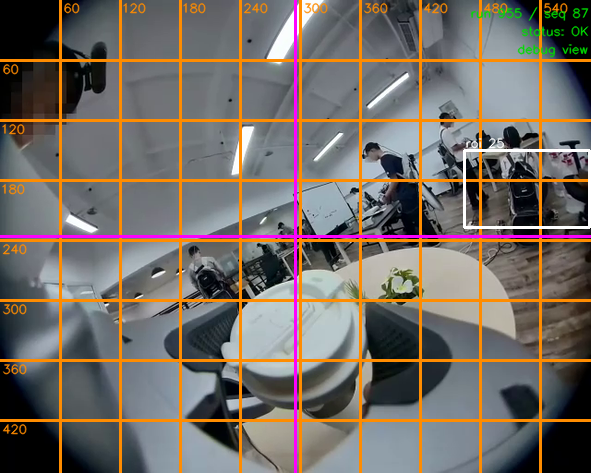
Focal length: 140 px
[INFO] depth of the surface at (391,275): 0.33 metres.
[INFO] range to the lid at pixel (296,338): 0.06 metres.
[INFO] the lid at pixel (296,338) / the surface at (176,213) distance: 3.84 metres.
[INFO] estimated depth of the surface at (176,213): 2.62 metres.
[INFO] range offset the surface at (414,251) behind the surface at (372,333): 0.51 metres.
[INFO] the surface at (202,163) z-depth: 2.63 metres.
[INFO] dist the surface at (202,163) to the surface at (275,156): 1.95 metres.
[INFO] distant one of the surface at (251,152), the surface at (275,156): The surface at (275,156).
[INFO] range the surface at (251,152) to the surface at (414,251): 3.67 metres.
